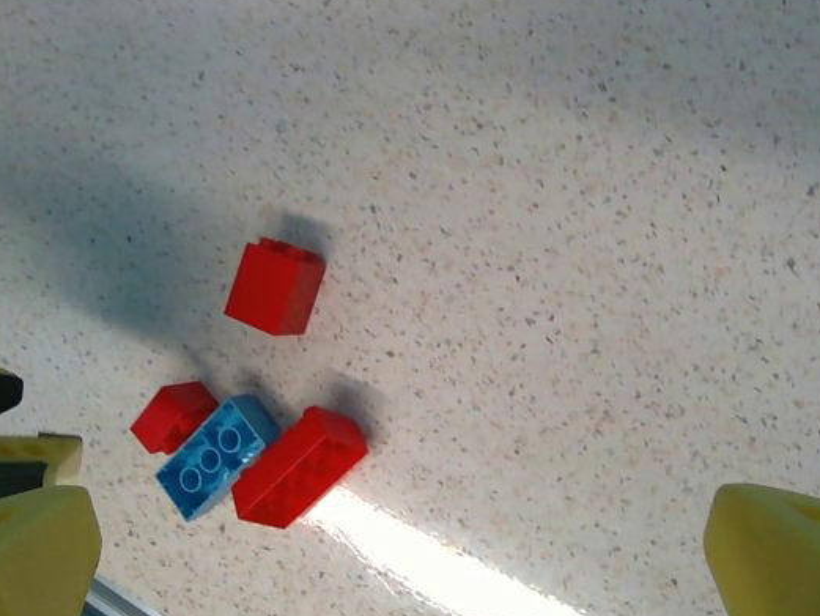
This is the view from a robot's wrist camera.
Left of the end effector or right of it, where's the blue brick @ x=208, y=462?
left
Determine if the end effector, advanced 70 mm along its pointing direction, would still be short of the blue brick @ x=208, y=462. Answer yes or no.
yes
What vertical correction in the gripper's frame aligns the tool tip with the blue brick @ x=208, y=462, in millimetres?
down: 149 mm
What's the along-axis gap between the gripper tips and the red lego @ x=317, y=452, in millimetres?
157 mm
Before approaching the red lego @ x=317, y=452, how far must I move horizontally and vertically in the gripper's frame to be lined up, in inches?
left: 1.5 in / down: 5.0 in
